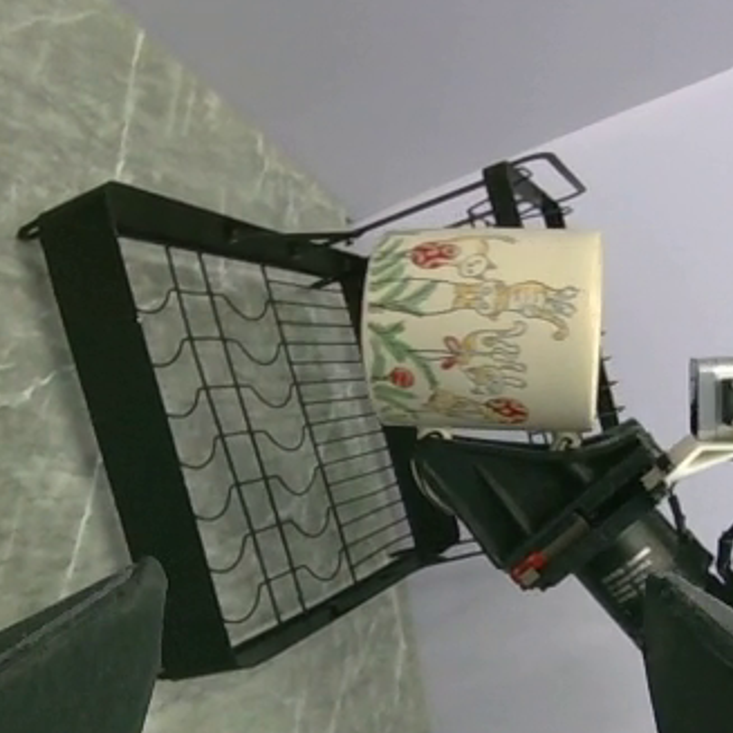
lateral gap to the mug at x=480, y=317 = right 0.023 metres
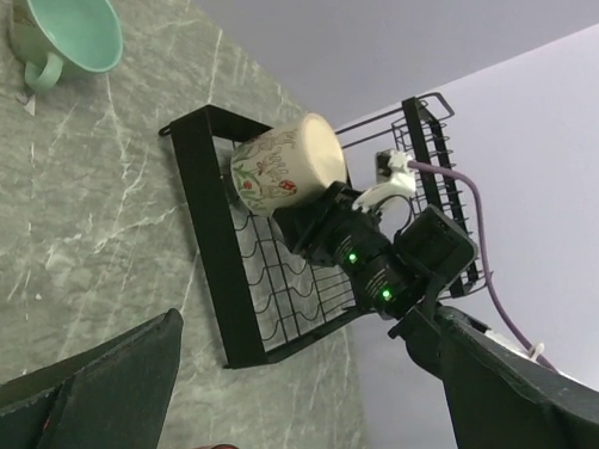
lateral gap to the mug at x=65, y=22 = left 0.230 metres
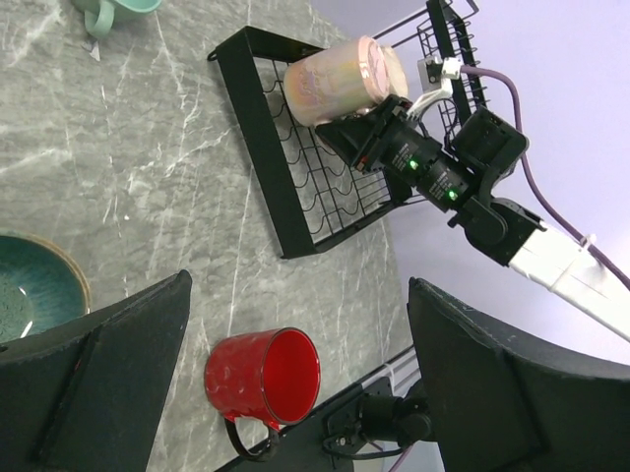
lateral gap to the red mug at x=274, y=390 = left 0.037 metres
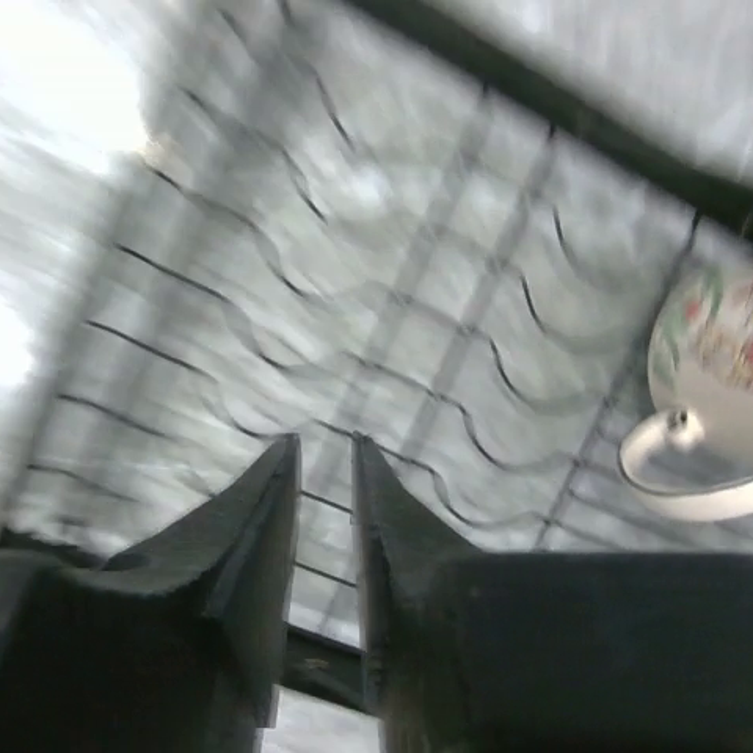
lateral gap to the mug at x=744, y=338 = right 0.177 metres
